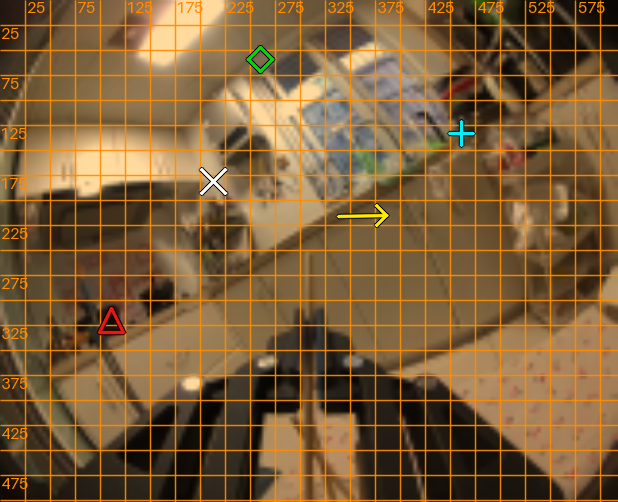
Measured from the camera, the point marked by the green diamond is 55.7 in away.
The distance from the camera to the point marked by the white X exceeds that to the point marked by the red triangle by 34.9 in.
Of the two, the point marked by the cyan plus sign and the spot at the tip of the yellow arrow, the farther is the point marked by the cyan plus sign.
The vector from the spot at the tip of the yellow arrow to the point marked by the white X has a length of 58.8 in.
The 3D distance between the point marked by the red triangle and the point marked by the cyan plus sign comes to 86.7 in.
